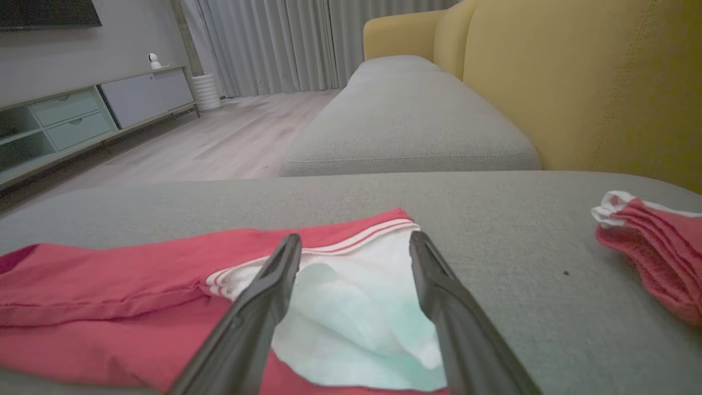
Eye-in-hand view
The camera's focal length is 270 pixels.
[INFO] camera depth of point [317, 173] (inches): 22.2
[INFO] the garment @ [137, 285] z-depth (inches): 7.7
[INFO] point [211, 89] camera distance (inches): 115.2
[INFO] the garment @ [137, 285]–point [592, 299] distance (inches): 12.7
